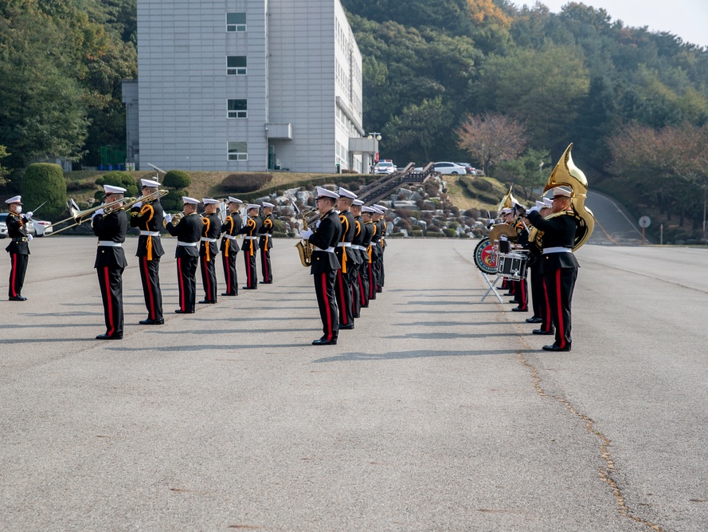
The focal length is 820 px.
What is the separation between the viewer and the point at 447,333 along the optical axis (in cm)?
1136

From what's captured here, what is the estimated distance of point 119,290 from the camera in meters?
10.4

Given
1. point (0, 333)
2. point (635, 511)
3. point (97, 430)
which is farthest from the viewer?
point (0, 333)

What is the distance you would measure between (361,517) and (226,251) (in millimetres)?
11888

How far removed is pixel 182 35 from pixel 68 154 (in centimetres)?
1230

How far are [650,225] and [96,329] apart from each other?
6032cm

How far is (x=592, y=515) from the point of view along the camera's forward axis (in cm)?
454

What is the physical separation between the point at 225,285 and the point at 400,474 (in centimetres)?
1333

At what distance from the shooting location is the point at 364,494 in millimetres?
4791

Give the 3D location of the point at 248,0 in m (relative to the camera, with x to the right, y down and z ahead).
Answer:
(-7.64, -19.27, 59.36)

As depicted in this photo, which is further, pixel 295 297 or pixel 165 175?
pixel 165 175

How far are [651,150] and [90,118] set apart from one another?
45.8 metres

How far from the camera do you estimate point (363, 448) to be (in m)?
5.69

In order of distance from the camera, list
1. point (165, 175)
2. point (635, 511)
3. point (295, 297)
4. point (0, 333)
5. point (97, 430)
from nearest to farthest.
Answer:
point (635, 511)
point (97, 430)
point (0, 333)
point (295, 297)
point (165, 175)

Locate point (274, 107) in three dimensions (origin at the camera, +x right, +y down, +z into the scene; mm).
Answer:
(-6135, -12203, 62952)

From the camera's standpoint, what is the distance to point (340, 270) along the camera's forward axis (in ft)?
36.9

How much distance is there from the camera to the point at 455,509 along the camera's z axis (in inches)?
181

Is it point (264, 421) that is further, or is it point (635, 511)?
point (264, 421)

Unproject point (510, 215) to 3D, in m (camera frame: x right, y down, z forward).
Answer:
(3.01, -0.96, 15.80)

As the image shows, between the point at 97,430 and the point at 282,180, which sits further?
the point at 282,180

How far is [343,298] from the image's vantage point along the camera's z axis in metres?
11.3

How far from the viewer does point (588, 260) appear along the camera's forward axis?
32.8 metres

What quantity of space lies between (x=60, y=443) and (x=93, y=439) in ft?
0.75
